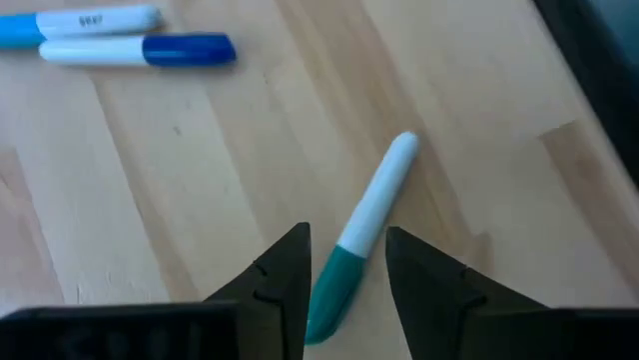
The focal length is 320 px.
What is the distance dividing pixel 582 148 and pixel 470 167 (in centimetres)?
4.4

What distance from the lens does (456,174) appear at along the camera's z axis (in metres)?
0.13

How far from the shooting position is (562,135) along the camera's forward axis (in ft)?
0.42

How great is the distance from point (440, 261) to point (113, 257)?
0.13 m

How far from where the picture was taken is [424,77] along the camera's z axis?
133 millimetres

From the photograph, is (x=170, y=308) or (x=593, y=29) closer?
(x=170, y=308)

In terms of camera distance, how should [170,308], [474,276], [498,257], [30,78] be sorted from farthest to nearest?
[30,78] → [498,257] → [474,276] → [170,308]

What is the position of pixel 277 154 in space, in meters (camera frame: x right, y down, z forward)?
(-0.019, -0.012, 0.135)

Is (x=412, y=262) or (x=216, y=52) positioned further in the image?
(x=216, y=52)

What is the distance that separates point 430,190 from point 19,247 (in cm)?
17.7

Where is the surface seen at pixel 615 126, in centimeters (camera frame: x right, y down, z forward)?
(11.6, -2.2, 12.7)

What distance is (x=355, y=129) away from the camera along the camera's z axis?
0.13 m

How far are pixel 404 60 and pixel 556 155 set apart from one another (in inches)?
2.80

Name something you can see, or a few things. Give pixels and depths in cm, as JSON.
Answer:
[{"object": "green-capped marker", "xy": [356, 240], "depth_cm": 12.3}]

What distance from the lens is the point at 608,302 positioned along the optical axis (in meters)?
0.12

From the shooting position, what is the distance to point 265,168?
0.13 meters

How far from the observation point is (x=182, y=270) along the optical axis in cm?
13.3

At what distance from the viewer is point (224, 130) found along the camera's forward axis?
0.14 m
